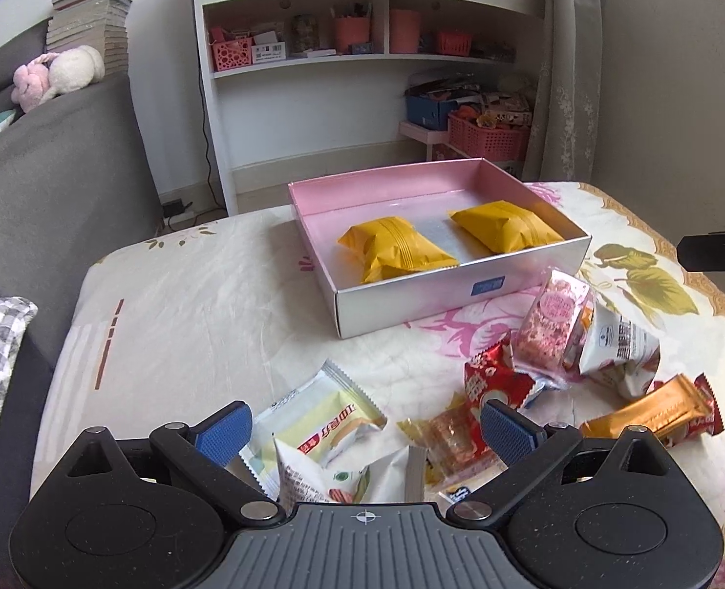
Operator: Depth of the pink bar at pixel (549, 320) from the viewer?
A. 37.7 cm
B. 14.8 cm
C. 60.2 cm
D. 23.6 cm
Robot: D
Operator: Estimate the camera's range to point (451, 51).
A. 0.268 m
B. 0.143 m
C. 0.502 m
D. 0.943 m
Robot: D
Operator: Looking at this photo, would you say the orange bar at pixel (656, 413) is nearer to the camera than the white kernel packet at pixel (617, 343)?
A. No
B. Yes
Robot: B
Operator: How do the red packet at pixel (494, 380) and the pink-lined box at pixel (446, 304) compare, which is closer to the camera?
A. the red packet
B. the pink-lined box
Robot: A
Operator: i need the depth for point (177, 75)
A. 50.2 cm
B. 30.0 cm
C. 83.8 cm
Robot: C
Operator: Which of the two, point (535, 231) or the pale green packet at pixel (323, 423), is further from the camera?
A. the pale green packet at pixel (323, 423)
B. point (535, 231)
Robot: B
